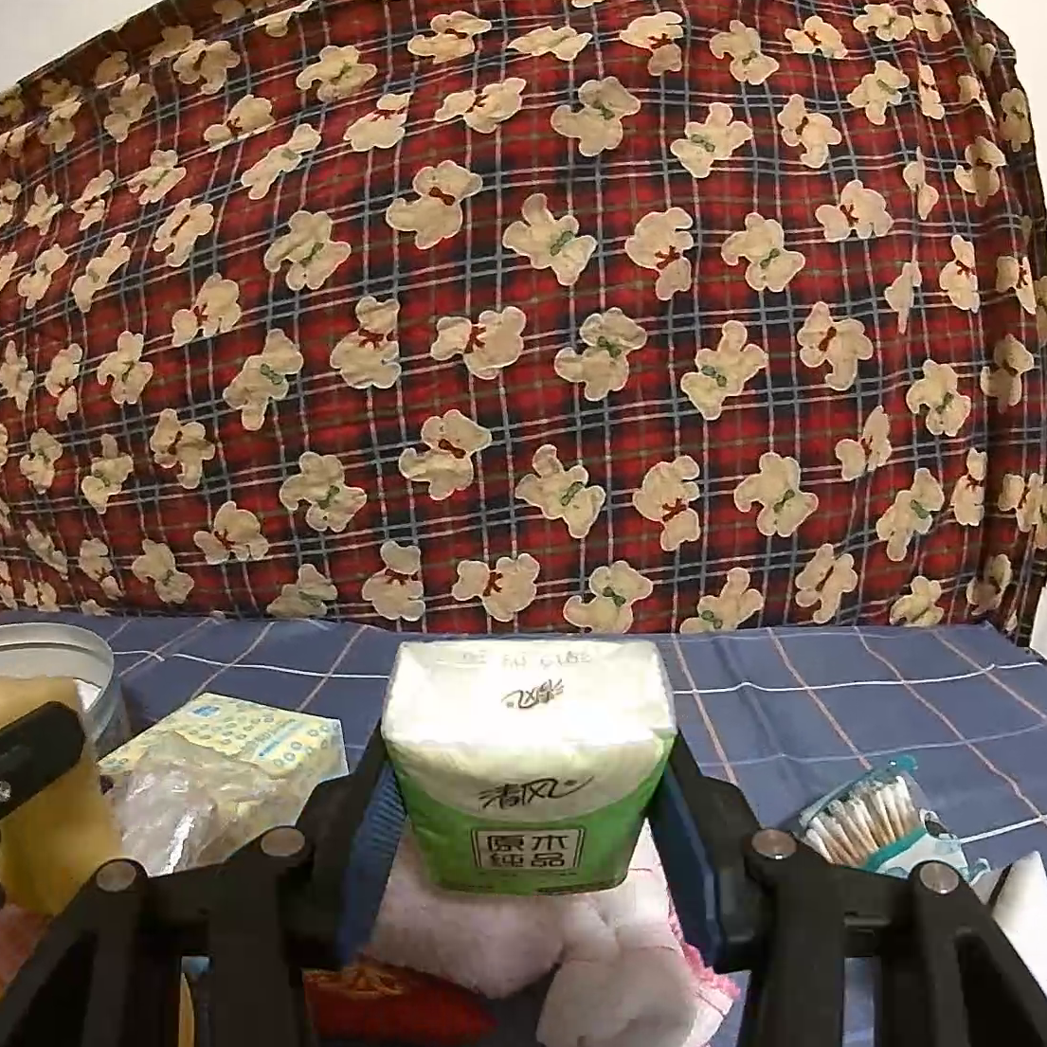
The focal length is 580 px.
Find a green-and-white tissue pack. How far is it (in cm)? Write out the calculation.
Pixel: (529, 754)
Edge pixels: (393, 766), (663, 766)
Span in pixels = 663 - 393 = 270 px
True span ≈ 4.6 cm
Distance = focal length × true span / span in pixels = 580 × 4.6 / 270 = 9.9 cm
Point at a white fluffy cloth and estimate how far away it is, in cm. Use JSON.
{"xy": [635, 1002], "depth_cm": 12.5}
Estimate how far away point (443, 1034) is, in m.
0.137
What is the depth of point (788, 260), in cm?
40.2
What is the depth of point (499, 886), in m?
0.117
